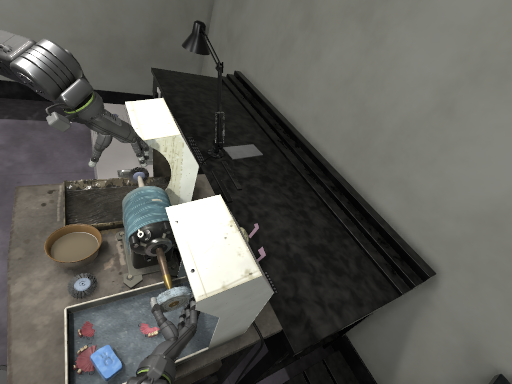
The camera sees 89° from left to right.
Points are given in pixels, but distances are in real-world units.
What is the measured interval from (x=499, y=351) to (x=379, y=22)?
134.8cm

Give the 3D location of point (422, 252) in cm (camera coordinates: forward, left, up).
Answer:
(107.8, -68.9, -25.0)

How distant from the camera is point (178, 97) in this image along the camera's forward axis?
1.62 meters

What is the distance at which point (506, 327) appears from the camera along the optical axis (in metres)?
0.87

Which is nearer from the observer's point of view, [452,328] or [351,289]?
[351,289]

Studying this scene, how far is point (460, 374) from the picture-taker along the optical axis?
1.00m

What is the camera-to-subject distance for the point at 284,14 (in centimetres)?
165.6

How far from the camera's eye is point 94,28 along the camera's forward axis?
2208 mm

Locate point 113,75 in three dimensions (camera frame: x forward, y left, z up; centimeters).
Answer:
(251.2, 137.3, 112.3)

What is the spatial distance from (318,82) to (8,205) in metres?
1.97

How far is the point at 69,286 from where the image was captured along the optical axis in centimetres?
62.7

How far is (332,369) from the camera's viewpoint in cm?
137.7

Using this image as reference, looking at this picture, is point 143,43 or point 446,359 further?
point 143,43

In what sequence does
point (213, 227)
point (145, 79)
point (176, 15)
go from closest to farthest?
1. point (213, 227)
2. point (176, 15)
3. point (145, 79)

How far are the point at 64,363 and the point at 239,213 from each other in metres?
0.66

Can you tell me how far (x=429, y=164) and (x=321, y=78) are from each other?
2.438 ft

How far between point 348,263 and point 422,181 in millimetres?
449

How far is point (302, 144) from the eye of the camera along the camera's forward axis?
4.993ft

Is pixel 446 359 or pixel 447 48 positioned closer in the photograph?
pixel 447 48

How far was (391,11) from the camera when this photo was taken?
1.10m

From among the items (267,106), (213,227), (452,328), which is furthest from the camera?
(267,106)

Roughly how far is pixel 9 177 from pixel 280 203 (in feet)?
5.93

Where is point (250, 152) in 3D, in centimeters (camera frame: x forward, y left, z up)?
(139.4, 2.9, 21.1)
